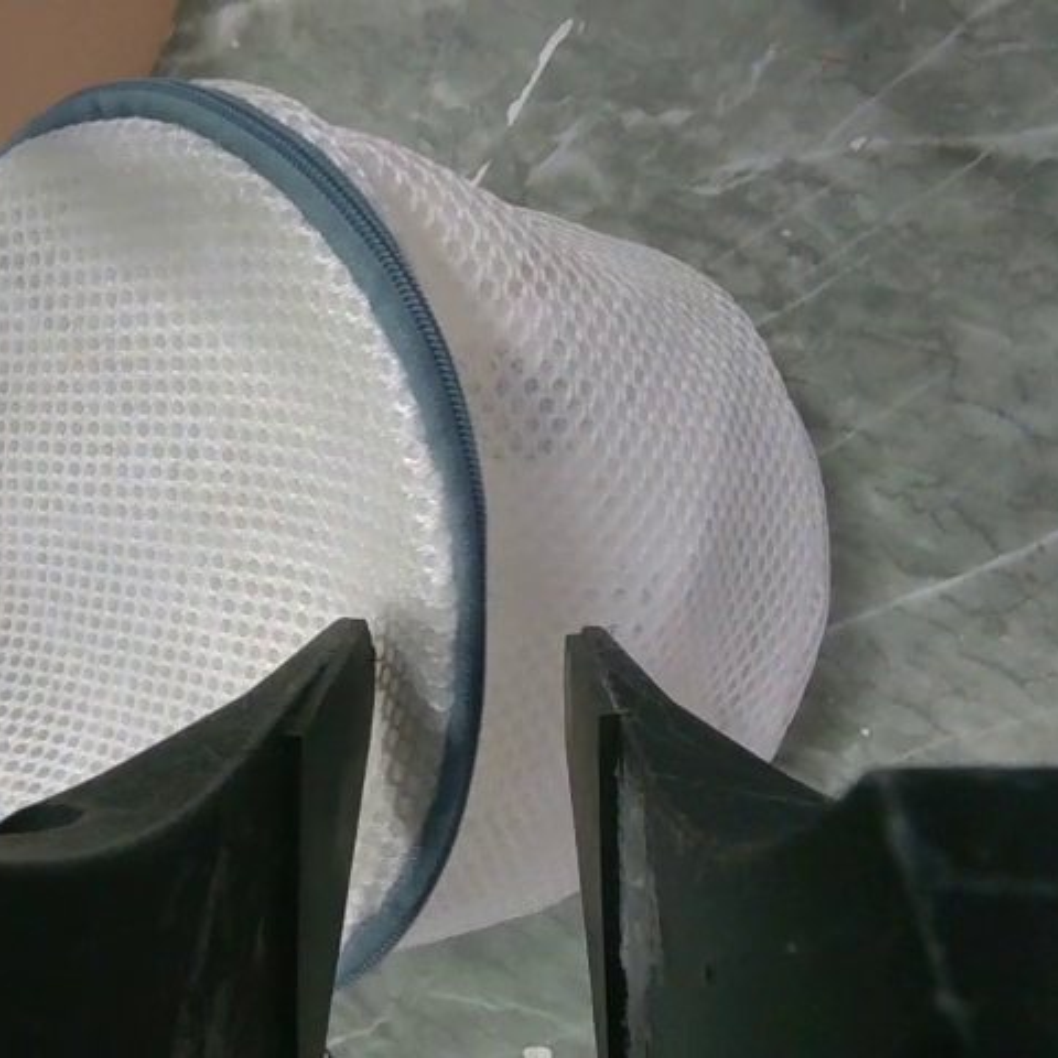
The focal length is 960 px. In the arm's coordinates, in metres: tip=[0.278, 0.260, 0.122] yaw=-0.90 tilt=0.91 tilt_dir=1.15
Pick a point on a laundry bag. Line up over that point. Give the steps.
Laundry bag: pixel (303, 395)
Spot straight below the gripper: (467, 644)
Offset right in the image ≈ -0.024 m
Offset up in the image ≈ 0.038 m
Image right, in the arm's axes = (cos(yaw), sin(yaw)) = (cos(-0.90), sin(-0.90)) = (0.622, -0.783)
Image up, in the arm's axes = (-sin(yaw), cos(yaw)) = (0.783, 0.622)
Move = offset right · image right + offset up · image up = -0.024 · (0.622, -0.783) + 0.038 · (0.783, 0.622) = (0.015, 0.042) m
Goal = tip + move = (0.278, 0.260) + (0.015, 0.042) = (0.293, 0.302) m
Length of the move = √(0.015² + 0.042²) = 0.045 m
Lined up already (within 0.02 m)? 0.045 ≥ 0.02, so no
